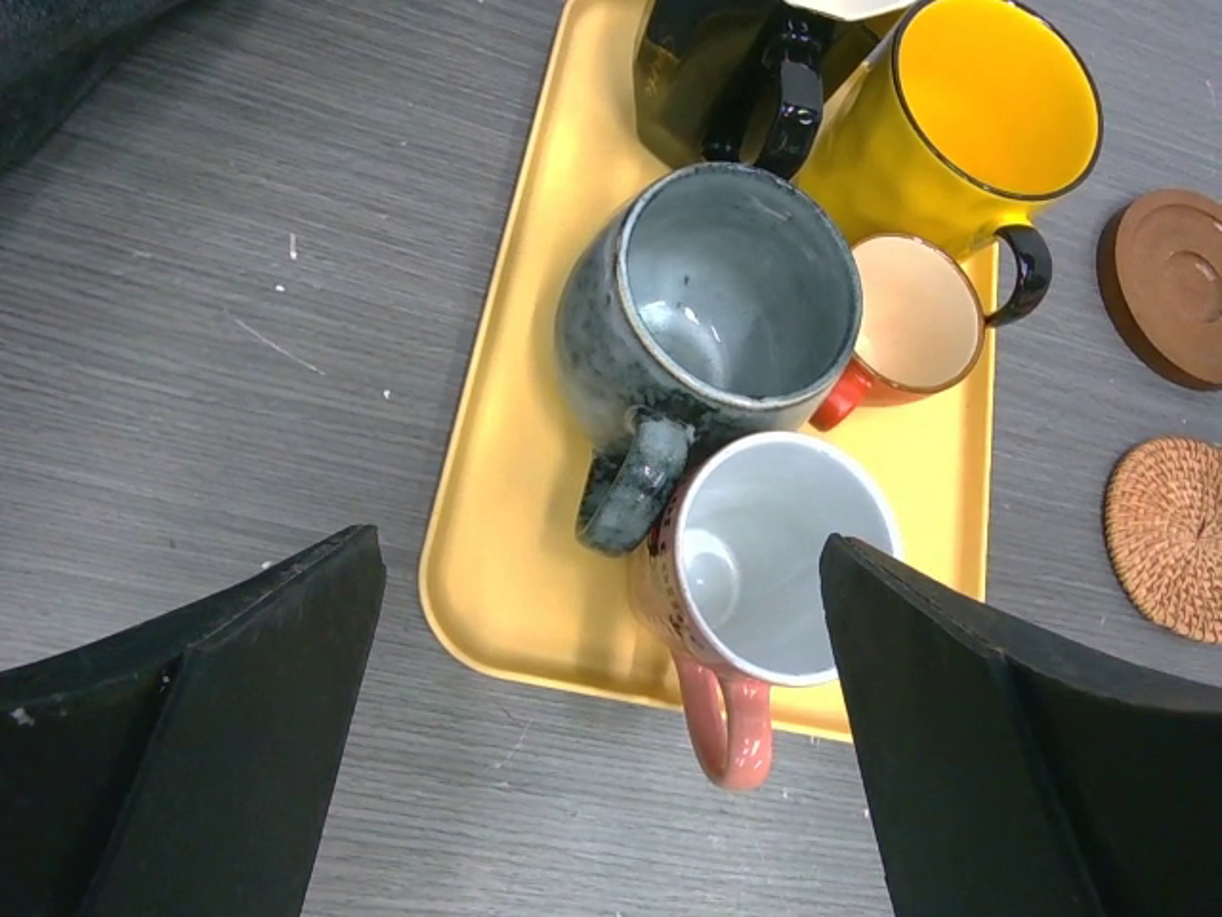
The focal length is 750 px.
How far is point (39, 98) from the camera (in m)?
0.248
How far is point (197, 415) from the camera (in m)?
0.257
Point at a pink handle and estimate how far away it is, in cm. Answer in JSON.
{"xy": [732, 746], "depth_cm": 20.5}
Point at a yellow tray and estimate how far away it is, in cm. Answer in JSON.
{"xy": [527, 606], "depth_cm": 26.8}
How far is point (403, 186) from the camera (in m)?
0.295
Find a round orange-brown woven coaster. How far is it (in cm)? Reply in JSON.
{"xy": [1165, 488], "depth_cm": 35.0}
